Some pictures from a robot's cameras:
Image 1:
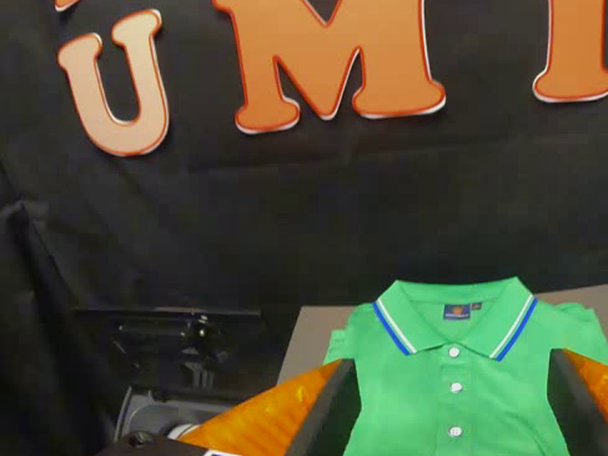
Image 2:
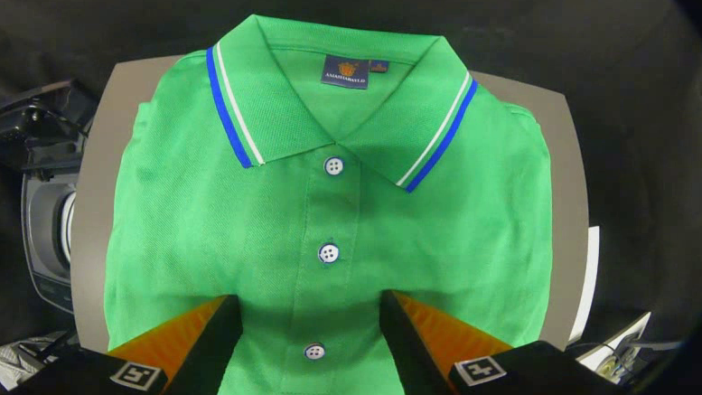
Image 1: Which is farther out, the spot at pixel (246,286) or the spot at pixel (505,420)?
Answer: the spot at pixel (246,286)
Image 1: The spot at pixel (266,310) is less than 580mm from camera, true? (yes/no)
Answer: no
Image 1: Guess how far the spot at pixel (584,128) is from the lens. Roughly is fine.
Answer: 607mm
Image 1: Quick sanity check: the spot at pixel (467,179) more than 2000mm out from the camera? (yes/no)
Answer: no
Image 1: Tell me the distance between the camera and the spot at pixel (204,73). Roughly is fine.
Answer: 722mm
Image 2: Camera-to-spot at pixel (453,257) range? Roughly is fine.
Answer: 167mm
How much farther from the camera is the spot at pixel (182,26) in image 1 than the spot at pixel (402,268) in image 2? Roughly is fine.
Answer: 524mm
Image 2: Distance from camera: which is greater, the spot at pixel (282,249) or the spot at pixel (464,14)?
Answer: the spot at pixel (464,14)
